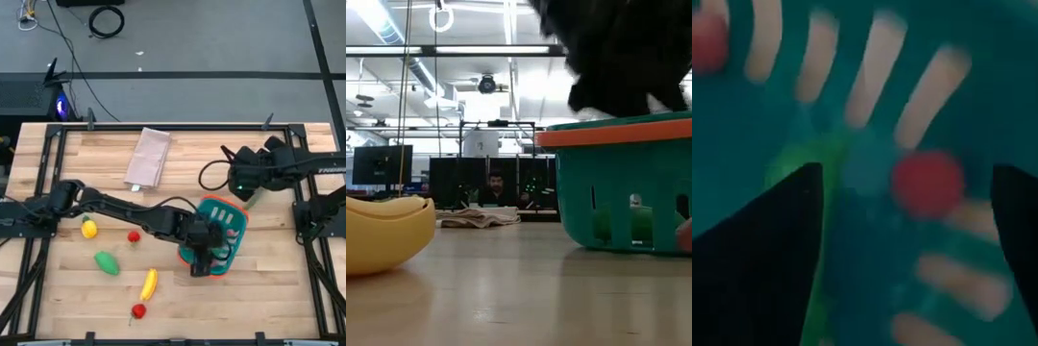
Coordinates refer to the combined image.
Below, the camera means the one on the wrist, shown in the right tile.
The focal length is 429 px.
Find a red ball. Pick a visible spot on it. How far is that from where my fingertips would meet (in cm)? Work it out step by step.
Where the fingertips would meet: pixel (909, 187), depth: about 11.0 cm
Red ball: pixel (927, 185), depth: about 19.6 cm
Forward = object depth - fingertip depth = 19.6 - 11.0 = 8.6 cm
Right of the fingertips: about 1.7 cm
Down from the fingertips: about 1.4 cm
Distance = sqrt(forward^2 + right^2 + down^2) = sqrt(8.6^2 + 1.7^2 + 1.4^2) = 8.9 cm
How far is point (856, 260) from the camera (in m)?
0.189
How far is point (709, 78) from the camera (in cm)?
20.0
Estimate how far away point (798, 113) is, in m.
0.202
